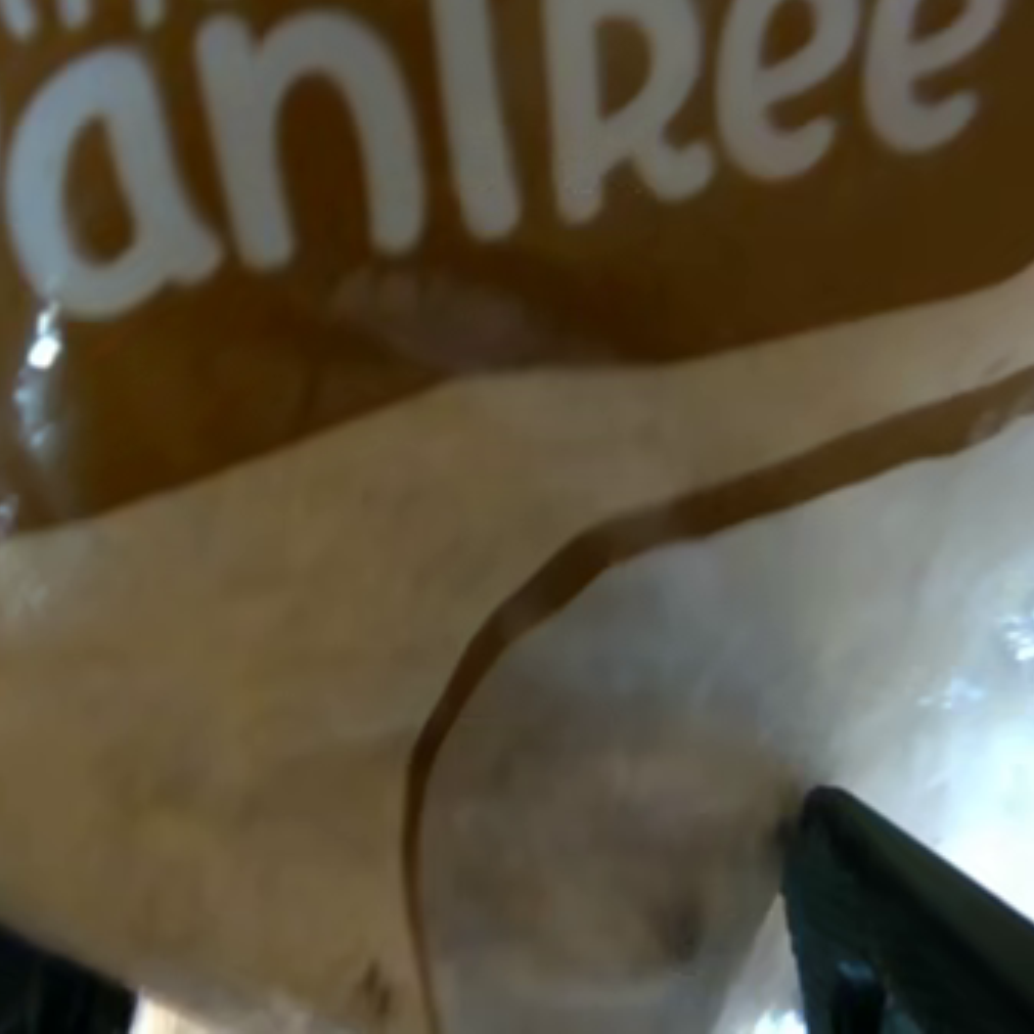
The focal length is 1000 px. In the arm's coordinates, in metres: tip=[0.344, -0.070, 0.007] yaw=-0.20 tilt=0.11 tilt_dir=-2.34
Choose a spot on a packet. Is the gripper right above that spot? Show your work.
Packet: pixel (360, 409)
Spot straight below the gripper: (452, 837)
Gap right in the image: about -0.009 m
Gap up in the image: about 0.040 m
Image right, in the arm's axes = (cos(yaw), sin(yaw)) = (cos(-0.20), sin(-0.20)) = (0.980, -0.199)
Image up, in the arm's axes = (-sin(yaw), cos(yaw)) = (0.199, 0.980)
Move = gap right * image right + gap up * image up = -0.009 * (0.980, -0.199) + 0.040 * (0.199, 0.980) = (-0.001, 0.041) m
Target = tip + move = (0.344, -0.070) + (-0.001, 0.041) = (0.343, -0.029) m
Distance to move = sqrt((-0.001)^2 + 0.041^2) = 0.041 m
Lined up (within 0.02 m)? 0.041 >= 0.02, so no
